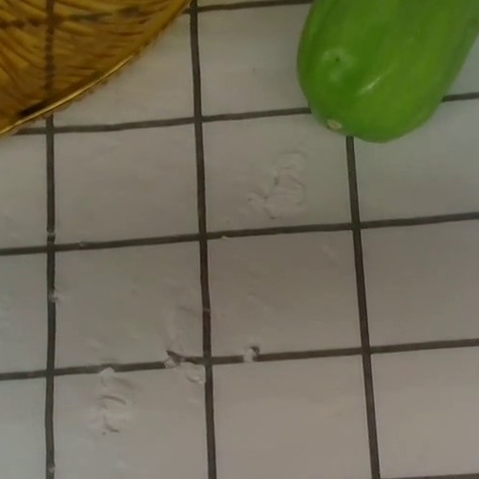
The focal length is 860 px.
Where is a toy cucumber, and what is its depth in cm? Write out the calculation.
Pixel: (385, 49)
Edges: (298, 71), (459, 71)
Span in pixels = 459 − 298 = 161 px
Real span ≈ 4.8 cm
Depth = focal length × real span / span in pixels = 860 × 4.8 / 161 = 25.6 cm
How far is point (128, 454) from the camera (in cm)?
26.1
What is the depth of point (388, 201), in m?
0.273
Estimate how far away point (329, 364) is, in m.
0.264
